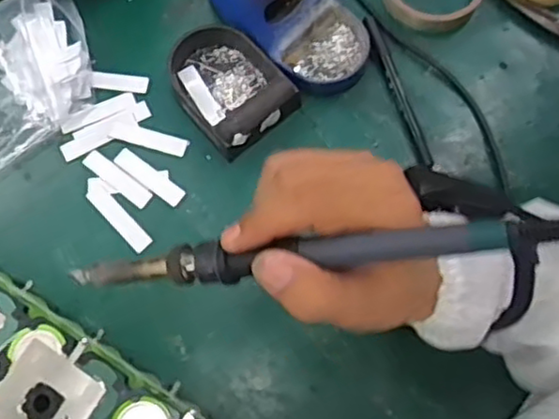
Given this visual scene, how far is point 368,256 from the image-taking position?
29.6 cm

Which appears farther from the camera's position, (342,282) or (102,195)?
(102,195)

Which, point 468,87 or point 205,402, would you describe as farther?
point 468,87

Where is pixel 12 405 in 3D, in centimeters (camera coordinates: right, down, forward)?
(-13.9, 10.2, 35.3)

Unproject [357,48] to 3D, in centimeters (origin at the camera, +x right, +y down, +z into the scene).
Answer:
(6.3, -13.1, 54.0)

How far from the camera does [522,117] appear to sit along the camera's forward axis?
540mm

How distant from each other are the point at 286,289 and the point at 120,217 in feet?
0.85

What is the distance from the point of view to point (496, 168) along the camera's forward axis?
1.735ft

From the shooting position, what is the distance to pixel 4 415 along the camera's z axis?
1.154 feet

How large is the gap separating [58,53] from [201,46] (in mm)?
120

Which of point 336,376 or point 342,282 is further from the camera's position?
point 336,376

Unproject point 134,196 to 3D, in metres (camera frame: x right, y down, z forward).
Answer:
(-0.114, -0.011, 0.523)

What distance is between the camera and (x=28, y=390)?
35.6 centimetres

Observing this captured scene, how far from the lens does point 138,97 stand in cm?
54.8

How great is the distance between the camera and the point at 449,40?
21.95 inches

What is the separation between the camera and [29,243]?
0.52 metres

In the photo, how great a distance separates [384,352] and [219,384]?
0.12 metres

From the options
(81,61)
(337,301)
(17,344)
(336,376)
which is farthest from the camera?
(81,61)

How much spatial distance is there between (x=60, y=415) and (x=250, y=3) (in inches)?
12.65

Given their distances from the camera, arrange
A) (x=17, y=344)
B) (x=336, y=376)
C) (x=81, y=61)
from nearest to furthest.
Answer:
(x=17, y=344), (x=336, y=376), (x=81, y=61)

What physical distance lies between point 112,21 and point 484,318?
0.39 metres

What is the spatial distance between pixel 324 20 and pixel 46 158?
0.26 m

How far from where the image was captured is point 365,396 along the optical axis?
0.49 m
